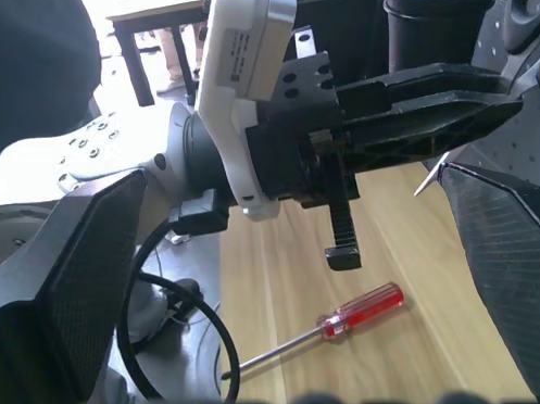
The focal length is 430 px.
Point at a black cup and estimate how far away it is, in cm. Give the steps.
Location: (432, 29)
Endpoints: (389, 22), (483, 16)
Span in pixels = √((483 − 389)² + (22 − 16)²) = 94 px
Real span ≈ 6.8 cm
Depth = focal length × real span ÷ span in pixels = 430 × 6.8 ÷ 94 = 31.1 cm
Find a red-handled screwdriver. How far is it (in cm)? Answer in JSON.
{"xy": [385, 299], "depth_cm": 37.9}
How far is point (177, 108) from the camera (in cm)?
19.4
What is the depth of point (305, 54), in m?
0.196
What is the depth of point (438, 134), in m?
0.164
